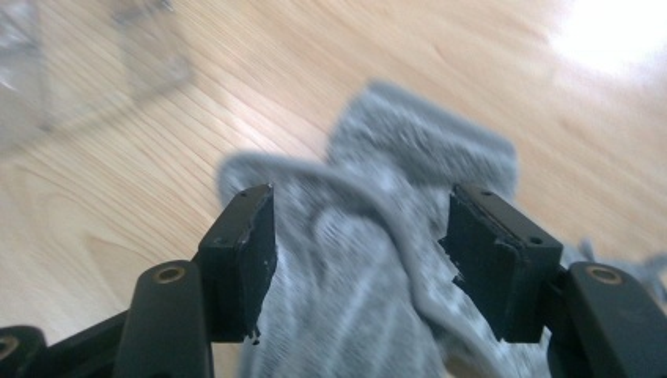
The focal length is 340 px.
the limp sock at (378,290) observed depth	0.18 m
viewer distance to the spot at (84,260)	0.19 m
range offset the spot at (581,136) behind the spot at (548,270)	0.14 m
